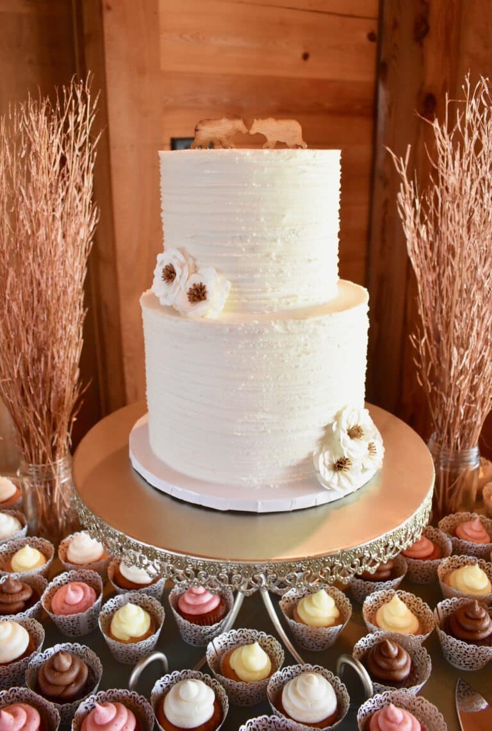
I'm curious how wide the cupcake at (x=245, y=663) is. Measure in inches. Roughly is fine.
Approx. 3 inches
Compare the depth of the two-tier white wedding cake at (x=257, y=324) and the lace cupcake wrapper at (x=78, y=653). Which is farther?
The lace cupcake wrapper
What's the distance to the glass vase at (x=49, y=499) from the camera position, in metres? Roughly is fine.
Approx. 1.25 metres
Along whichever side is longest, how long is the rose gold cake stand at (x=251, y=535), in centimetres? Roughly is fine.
Approx. 31 centimetres
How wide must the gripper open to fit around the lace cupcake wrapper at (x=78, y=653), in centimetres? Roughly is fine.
Approx. 8 centimetres
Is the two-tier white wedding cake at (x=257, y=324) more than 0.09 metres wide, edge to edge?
Yes
